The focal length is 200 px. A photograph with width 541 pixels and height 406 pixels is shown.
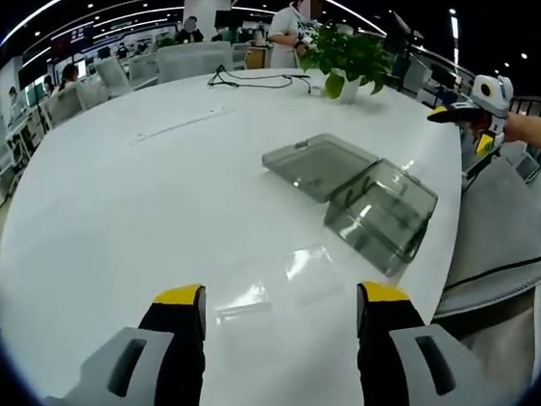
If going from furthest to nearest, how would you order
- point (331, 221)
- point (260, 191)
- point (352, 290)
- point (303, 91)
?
point (303, 91) > point (260, 191) > point (331, 221) > point (352, 290)

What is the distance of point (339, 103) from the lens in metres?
0.64

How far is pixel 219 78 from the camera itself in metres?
0.80

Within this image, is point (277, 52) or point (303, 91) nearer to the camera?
point (303, 91)

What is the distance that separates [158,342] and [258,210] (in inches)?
8.13

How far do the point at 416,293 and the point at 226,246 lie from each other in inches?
9.07

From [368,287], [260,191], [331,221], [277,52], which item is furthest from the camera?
[277,52]

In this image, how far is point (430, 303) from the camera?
0.16 metres

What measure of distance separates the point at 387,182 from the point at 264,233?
0.22 meters

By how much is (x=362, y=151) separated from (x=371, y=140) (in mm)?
162

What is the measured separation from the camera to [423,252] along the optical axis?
0.22m

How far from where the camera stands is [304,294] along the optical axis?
0.18 m

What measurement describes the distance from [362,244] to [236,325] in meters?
0.15

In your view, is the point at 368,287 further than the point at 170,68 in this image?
No

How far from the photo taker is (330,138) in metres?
0.35

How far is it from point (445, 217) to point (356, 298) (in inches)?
10.26

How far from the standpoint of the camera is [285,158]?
294mm

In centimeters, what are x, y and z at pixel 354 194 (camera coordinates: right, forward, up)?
(11.8, 26.9, 1.1)

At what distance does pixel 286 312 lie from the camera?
0.547ft

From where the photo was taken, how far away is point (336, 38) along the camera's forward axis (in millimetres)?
503

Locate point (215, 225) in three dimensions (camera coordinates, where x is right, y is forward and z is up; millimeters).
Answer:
(-64, 230, -27)

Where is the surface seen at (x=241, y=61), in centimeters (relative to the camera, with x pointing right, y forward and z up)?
(-43.7, 236.6, 202.5)
